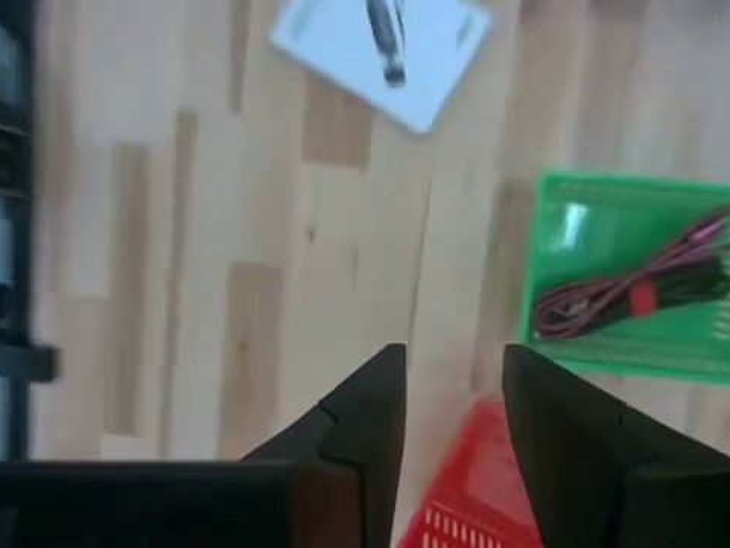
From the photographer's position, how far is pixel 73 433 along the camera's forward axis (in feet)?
1.278

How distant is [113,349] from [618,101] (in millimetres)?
397

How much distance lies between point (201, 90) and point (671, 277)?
0.335 metres

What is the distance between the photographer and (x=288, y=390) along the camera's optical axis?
0.364 m

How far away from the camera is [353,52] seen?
0.320 metres

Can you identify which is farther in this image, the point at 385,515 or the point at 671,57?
the point at 671,57

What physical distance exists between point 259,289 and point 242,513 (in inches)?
12.93

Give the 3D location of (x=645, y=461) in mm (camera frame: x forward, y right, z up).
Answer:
(56, 34, -22)

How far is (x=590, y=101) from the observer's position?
31.6 cm

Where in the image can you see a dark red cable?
(651, 282)

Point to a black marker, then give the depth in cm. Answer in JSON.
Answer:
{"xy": [384, 31], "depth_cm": 31.6}

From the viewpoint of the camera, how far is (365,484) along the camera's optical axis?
0.061 metres

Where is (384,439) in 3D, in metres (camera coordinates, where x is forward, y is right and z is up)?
(0.071, 0.003, -0.024)

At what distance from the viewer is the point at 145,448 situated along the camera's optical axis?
383 mm

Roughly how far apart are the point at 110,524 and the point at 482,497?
36.0cm

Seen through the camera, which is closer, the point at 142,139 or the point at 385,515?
the point at 385,515

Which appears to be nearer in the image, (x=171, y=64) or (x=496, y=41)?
(x=496, y=41)

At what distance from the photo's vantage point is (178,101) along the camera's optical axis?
353mm

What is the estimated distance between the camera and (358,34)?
31.8cm
